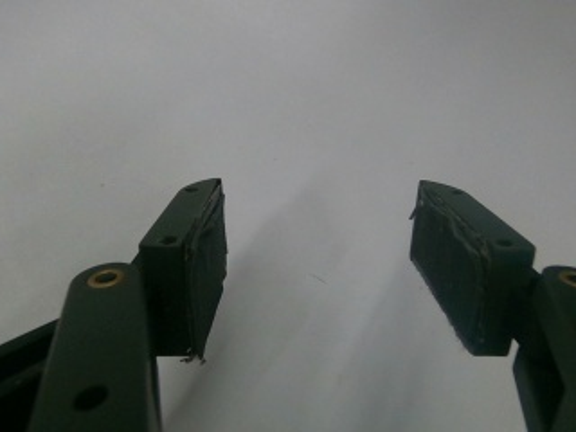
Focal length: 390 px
Tell me: point 90,83 or point 441,393, which is nearer the camera?
Point 441,393 sits closer.

Please report the distance between the lens and point 94,332. Measure in cm.
6.1 cm or so.

Which is nearer to us in this shot, point 144,209 or point 137,324?
It looks like point 137,324 is nearer.

Determine whether point 107,287 is located at a distance greater than 3 cm from the camera.
yes

How far from the camera would you say point 341,351 is? Measure in cm.
Point 341,351 sits about 12.8 cm away.

distance from point 90,83 to point 137,324? Measure in cm.
approx 12.9 cm

